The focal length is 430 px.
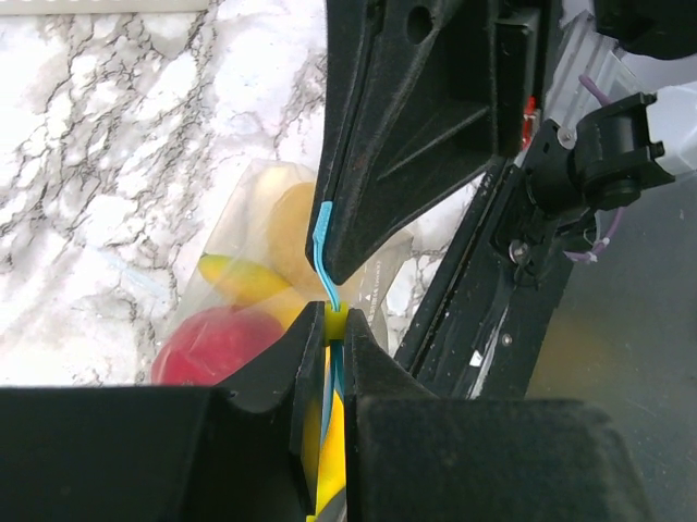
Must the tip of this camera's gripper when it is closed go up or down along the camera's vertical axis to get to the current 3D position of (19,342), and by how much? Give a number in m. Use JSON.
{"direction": "down", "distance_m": 0.032}

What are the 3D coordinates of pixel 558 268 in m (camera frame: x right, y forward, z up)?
(0.240, 0.493, -0.002)

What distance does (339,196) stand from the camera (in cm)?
13.7

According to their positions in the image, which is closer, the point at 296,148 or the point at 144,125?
the point at 144,125

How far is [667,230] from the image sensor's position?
1.945ft

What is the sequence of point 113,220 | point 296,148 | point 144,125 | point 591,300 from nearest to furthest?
point 113,220 → point 144,125 → point 296,148 → point 591,300

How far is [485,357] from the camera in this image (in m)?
0.43

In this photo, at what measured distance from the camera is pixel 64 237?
301 millimetres

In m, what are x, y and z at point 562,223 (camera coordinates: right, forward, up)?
(0.245, 0.491, 0.050)

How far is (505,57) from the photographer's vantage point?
135mm

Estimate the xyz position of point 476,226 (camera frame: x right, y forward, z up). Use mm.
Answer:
(135, 461, 43)

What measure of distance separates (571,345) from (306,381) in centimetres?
47.8

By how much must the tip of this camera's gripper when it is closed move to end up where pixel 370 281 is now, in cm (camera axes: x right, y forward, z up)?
(2.4, 24.5, 0.5)

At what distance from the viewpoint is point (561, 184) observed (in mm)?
445

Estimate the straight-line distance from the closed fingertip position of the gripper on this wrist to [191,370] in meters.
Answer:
0.08

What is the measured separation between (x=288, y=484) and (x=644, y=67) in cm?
78.2

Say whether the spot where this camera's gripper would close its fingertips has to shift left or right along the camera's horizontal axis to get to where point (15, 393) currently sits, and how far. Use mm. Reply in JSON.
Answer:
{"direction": "left", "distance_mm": 20}

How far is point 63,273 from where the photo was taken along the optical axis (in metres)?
0.30

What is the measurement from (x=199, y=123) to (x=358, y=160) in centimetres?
27.1

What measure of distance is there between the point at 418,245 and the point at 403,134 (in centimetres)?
28.7

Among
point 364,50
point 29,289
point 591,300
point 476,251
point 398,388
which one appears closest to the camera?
point 398,388

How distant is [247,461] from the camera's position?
0.04 metres

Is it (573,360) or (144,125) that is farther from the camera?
(573,360)

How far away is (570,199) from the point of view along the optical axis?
44.5 centimetres

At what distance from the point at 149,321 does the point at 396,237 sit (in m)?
0.23

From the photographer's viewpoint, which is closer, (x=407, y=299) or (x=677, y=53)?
(x=677, y=53)

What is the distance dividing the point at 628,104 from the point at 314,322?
391mm
